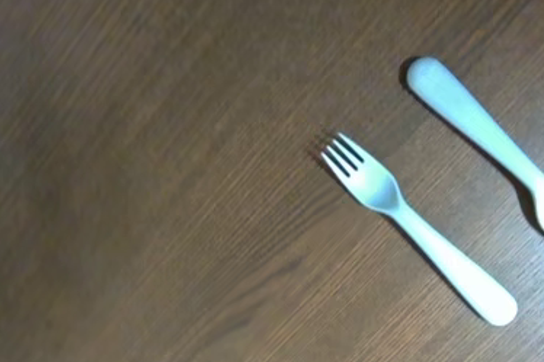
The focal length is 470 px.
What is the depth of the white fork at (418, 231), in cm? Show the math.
True span: about 16.1 cm
Opposite edges: (330, 143), (509, 322)
Span in the image = sqrt((509 - 330)^2 + (322 - 143)^2) = 253 px
Depth = focal length * true span / span in the image = 470 * 16.1 / 253 = 29.9 cm
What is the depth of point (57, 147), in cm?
31.1
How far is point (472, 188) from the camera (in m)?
0.30
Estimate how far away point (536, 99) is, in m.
0.28
